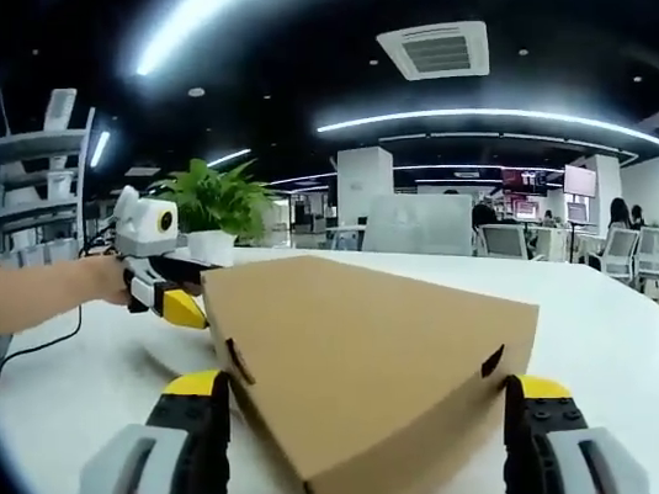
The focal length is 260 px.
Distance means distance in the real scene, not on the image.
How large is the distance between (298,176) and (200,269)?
5306mm

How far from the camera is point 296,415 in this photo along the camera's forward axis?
2.66 inches

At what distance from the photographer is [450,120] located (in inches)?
145.60

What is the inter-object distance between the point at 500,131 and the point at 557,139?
131.0 cm

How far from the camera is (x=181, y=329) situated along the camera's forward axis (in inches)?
13.45

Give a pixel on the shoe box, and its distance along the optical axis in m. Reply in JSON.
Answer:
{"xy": [362, 380], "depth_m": 0.083}

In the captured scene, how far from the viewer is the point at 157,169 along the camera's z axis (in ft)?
15.466

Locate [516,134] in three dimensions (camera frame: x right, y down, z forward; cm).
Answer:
(347.9, -222.9, 364.8)

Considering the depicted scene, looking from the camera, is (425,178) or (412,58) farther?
(425,178)

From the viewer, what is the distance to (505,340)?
9.3 centimetres

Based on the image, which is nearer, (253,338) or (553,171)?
(253,338)

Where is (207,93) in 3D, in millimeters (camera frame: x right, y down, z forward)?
(-1642, -2008, 2675)

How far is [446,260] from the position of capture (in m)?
0.796

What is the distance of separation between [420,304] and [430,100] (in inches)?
147.87

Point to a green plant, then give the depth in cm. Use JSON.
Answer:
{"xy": [221, 201], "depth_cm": 66.8}

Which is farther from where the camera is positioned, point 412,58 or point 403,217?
point 412,58

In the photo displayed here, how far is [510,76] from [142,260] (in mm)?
3499

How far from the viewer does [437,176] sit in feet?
17.412

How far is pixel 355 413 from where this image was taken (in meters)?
0.068
